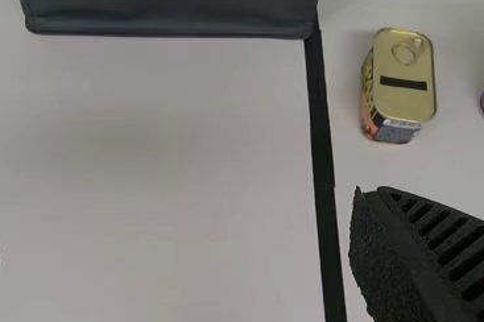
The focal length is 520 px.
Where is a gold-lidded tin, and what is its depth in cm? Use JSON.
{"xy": [398, 70], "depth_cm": 46.8}
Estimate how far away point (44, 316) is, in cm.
41.8
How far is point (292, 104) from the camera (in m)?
0.505
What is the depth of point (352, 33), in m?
0.543
